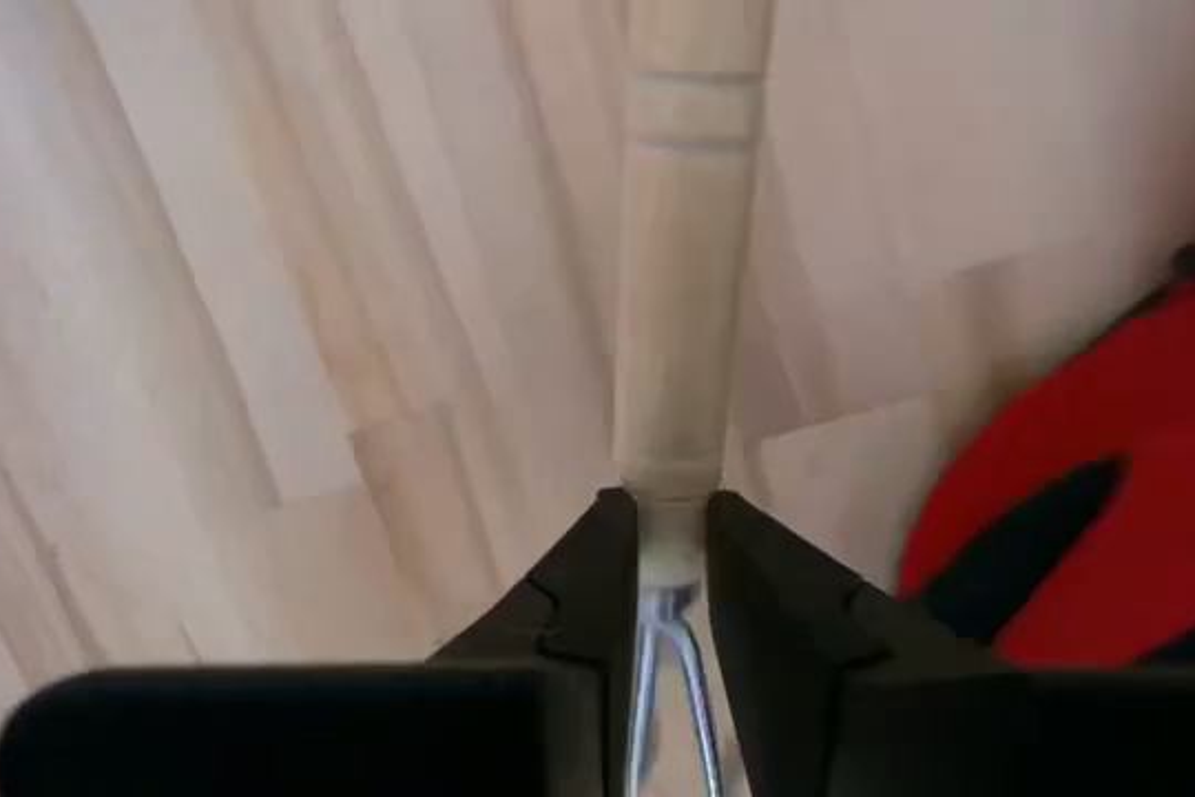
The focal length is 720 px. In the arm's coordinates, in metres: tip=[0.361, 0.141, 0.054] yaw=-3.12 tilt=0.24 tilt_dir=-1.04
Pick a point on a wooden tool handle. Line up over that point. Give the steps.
Wooden tool handle: pixel (698, 36)
Spot straight below the gripper: (674, 529)
Gap right in the picture ≈ 0.002 m
Gap up in the picture ≈ 0.067 m
Picture right, in the arm's axes = (cos(yaw), sin(yaw)) = (cos(-3.12), sin(-3.12)) = (-1.000, -0.022)
Picture up, in the arm's axes = (-sin(yaw), cos(yaw)) = (0.022, -1.000)
Move = gap right × picture right + gap up × picture up = 0.002 × (-1.000, -0.022) + 0.067 × (0.022, -1.000) = (-0.001, -0.067) m
New position = tip + move = (0.361, 0.141) + (-0.001, -0.067) = (0.360, 0.074) m
Length of the move = √((-0.001)² + (-0.067)²) = 0.067 m
Already lined up (within 0.02 m)? 0.067 ≥ 0.02, so no
